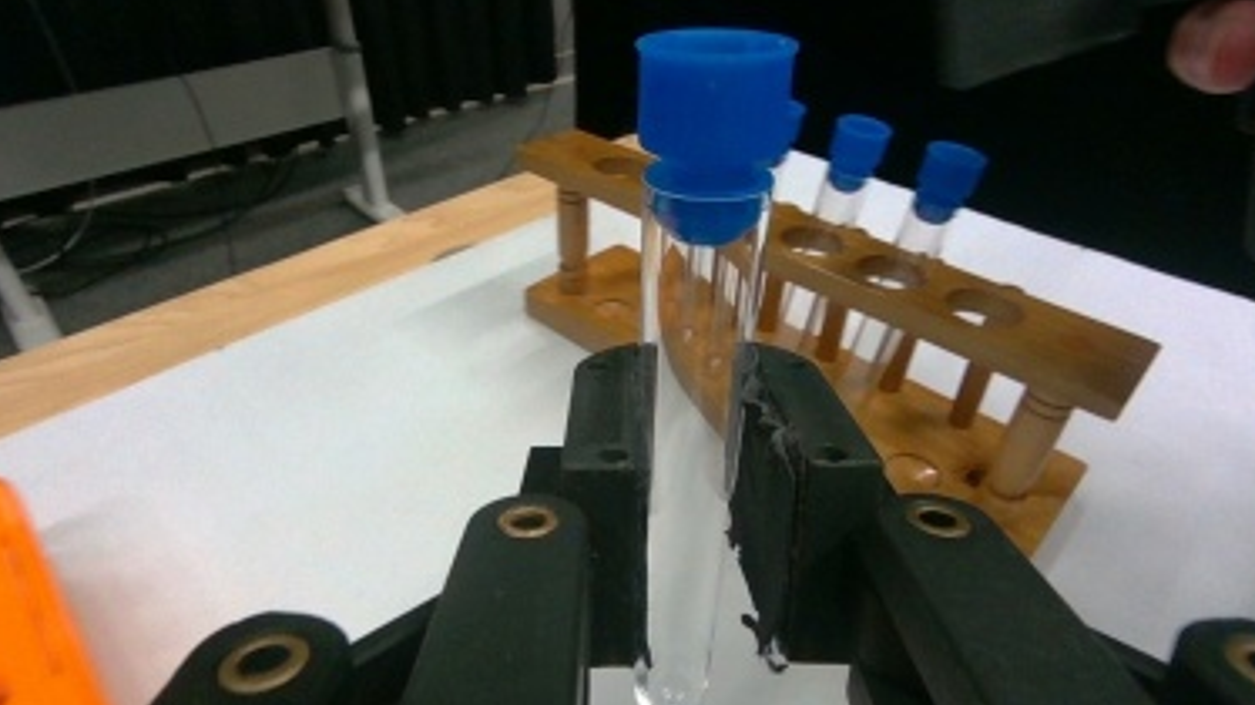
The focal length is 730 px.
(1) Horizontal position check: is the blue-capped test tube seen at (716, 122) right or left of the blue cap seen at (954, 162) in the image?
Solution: left
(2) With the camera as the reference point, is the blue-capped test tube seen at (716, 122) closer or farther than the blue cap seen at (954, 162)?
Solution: closer
